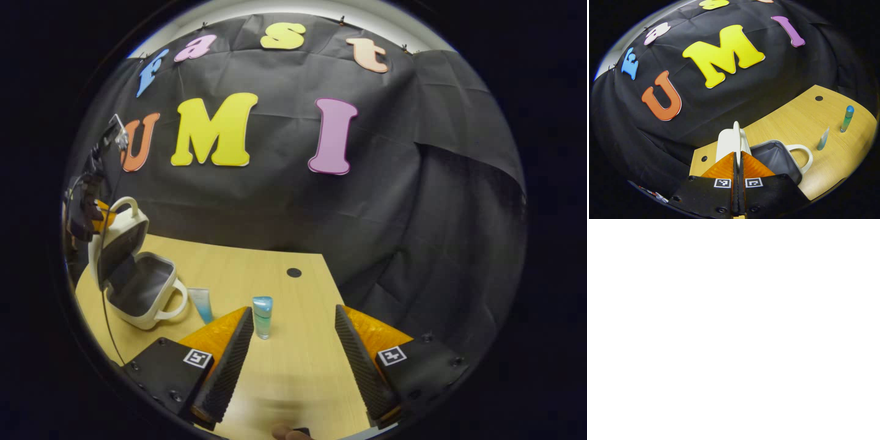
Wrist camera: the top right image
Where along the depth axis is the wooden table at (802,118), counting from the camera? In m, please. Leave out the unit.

0.385

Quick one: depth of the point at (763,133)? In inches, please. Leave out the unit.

18.3

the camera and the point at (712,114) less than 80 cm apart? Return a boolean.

true

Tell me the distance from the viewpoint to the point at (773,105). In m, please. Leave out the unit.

0.491

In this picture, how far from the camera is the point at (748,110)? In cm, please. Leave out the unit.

49.4

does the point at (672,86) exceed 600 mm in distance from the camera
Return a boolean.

false

